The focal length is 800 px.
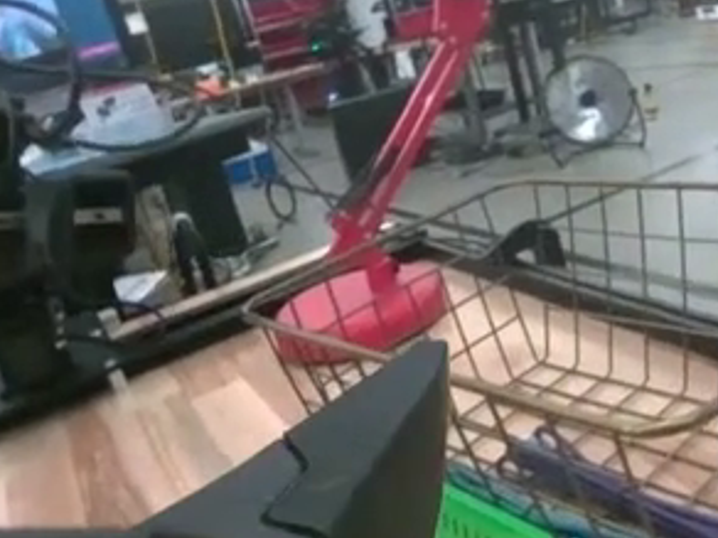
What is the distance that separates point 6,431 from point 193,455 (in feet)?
0.701

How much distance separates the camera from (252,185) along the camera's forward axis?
15.220ft

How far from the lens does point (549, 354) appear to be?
54.9 cm

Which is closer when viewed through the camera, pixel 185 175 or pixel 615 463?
pixel 615 463

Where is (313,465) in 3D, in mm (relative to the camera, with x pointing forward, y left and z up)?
(72, 4, -17)

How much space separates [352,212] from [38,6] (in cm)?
64.9

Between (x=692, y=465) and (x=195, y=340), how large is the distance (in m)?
0.494

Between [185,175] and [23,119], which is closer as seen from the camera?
[23,119]

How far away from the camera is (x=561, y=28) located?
4767mm

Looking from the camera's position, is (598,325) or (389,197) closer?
(598,325)

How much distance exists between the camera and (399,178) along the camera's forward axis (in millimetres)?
683

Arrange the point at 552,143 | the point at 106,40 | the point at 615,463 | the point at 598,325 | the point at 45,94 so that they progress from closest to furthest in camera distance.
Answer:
the point at 615,463, the point at 598,325, the point at 106,40, the point at 45,94, the point at 552,143

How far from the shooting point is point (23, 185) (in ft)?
1.927

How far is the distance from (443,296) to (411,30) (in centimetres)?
448.5

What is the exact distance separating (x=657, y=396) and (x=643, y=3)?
4.911 meters

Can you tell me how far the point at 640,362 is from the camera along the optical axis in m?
0.503

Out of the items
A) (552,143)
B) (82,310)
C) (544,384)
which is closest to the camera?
(544,384)

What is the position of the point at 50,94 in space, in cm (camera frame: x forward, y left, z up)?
(119.8, 42.0, 24.4)

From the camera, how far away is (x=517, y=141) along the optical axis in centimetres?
472.0

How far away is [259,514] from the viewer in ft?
0.211

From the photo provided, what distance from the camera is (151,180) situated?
1.239 meters

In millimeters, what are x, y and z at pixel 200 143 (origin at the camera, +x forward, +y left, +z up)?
(1285, 235, 193)

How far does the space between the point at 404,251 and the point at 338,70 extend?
13.882ft
